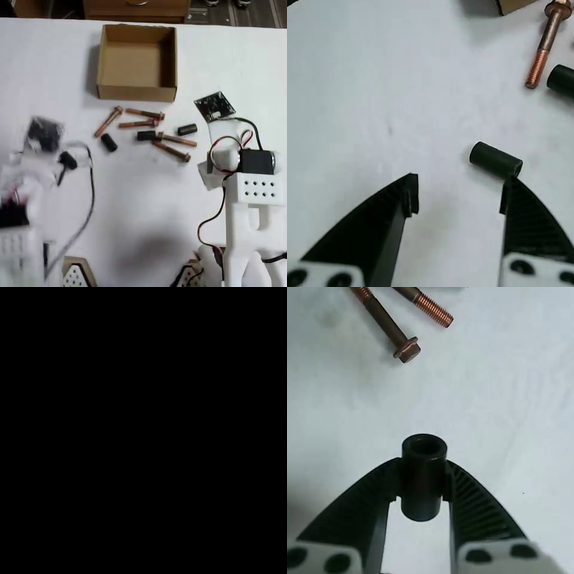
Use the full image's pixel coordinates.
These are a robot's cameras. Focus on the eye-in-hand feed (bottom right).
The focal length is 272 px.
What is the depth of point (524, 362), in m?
0.202
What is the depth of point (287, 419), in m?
0.196
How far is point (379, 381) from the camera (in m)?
0.196
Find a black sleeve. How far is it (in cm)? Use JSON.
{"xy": [424, 472], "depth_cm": 12.0}
